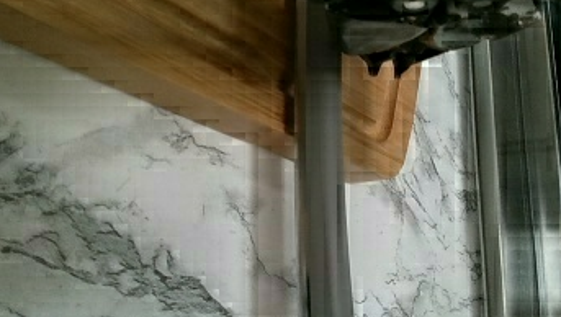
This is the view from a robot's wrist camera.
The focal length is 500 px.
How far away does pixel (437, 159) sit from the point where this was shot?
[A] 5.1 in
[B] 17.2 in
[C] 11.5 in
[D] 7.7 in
[C] 11.5 in
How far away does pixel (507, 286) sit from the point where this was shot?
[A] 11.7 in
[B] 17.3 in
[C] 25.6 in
[A] 11.7 in
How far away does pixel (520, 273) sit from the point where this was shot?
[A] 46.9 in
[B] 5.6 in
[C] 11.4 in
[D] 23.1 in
[C] 11.4 in
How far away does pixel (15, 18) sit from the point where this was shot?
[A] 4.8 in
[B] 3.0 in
[A] 4.8 in
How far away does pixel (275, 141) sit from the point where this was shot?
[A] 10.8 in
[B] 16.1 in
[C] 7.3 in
[C] 7.3 in
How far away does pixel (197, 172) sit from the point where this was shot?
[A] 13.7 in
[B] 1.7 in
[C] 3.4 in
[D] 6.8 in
[D] 6.8 in
